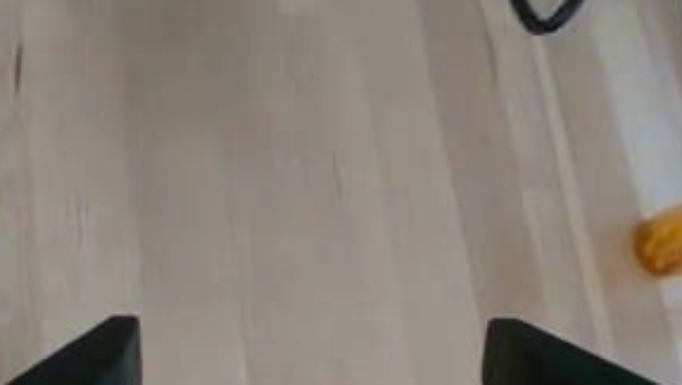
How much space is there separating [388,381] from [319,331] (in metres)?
0.04

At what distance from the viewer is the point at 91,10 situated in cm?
38.9

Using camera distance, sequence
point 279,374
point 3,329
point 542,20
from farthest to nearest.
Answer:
point 542,20, point 279,374, point 3,329

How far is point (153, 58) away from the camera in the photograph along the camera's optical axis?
397 mm

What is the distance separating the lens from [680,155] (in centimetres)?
55.8

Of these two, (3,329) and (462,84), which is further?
(462,84)

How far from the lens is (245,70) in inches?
16.56

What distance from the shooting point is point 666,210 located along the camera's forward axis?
0.51 metres

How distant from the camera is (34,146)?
35.3 cm

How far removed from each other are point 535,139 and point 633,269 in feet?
0.33

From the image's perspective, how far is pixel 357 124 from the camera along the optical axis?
1.453 feet

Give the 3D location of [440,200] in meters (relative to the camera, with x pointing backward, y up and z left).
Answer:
(-0.454, -0.005, -0.055)

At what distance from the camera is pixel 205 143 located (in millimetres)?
395

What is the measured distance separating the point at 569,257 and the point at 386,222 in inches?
4.95

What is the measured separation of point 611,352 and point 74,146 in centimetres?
33.0

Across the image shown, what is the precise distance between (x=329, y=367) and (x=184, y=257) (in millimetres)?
91

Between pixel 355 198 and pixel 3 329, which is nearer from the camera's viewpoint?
pixel 3 329

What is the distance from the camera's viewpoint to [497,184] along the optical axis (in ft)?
1.56

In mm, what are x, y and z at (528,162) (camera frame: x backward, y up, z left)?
(-494, 17, -113)

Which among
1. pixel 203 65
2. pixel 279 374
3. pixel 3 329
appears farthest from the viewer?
pixel 203 65

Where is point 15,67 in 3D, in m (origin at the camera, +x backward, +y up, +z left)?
(-0.360, 0.061, 0.157)

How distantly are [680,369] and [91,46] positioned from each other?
39.6 cm

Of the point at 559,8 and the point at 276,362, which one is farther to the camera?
the point at 559,8
